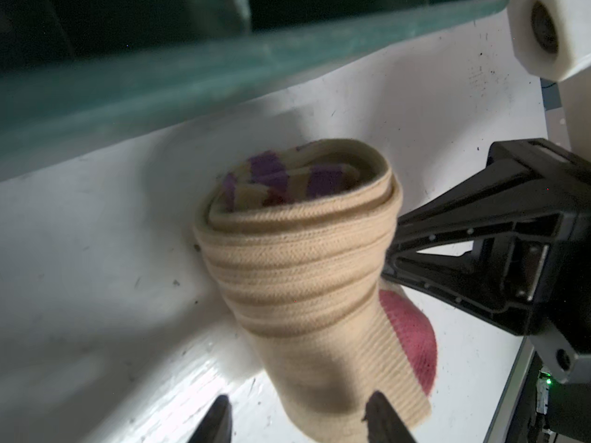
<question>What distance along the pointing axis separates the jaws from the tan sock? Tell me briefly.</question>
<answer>1.8 cm from the fingertips.</answer>
